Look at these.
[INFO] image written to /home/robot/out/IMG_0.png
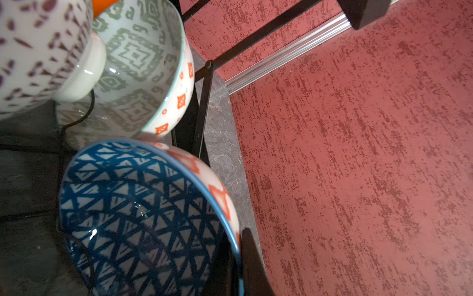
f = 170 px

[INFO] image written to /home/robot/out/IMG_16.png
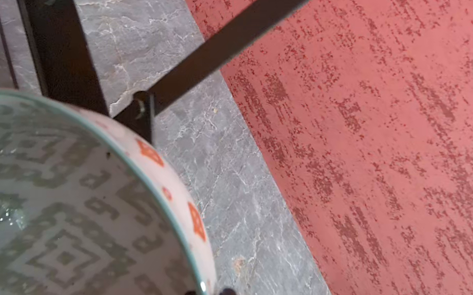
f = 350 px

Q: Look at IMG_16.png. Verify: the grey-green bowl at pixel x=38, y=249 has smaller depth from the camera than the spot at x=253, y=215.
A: Yes
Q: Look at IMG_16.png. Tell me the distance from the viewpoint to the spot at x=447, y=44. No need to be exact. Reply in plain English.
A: Looking through the camera, the spot at x=447, y=44 is about 40 cm away.
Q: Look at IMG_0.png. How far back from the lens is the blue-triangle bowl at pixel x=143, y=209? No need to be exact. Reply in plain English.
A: The blue-triangle bowl at pixel x=143, y=209 sits 12 cm from the camera.
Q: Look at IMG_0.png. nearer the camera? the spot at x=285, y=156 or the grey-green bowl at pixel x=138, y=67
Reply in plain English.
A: Comparing how far the spot at x=285, y=156 and the grey-green bowl at pixel x=138, y=67 are from the camera, the nearer is the grey-green bowl at pixel x=138, y=67.
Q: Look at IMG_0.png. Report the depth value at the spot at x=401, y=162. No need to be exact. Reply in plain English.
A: From where the picture was taken, the spot at x=401, y=162 is about 36 cm away.
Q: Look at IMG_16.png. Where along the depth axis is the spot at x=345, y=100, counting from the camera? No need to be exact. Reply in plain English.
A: The spot at x=345, y=100 lies at roughly 46 cm from the camera.
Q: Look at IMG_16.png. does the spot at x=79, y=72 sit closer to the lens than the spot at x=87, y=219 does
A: No
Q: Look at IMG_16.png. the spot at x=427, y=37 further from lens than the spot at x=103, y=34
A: Yes
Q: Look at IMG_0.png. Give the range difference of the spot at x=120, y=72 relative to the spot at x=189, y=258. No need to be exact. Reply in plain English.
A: The front-to-back separation from the spot at x=189, y=258 back to the spot at x=120, y=72 is 5 cm.
